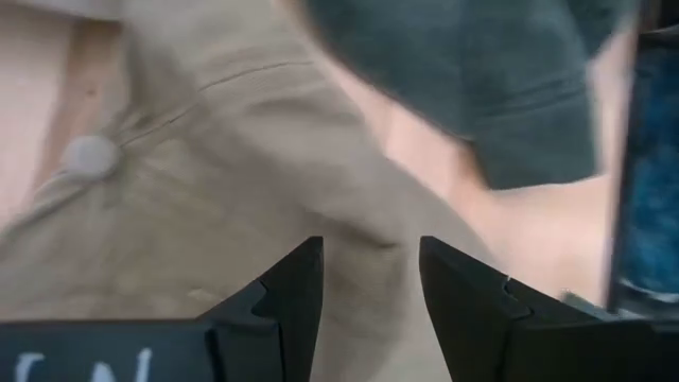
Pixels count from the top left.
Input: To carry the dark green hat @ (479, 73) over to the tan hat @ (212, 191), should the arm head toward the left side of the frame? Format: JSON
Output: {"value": "yes"}
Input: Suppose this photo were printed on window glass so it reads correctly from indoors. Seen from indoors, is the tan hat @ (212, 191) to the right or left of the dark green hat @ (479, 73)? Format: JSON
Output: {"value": "left"}
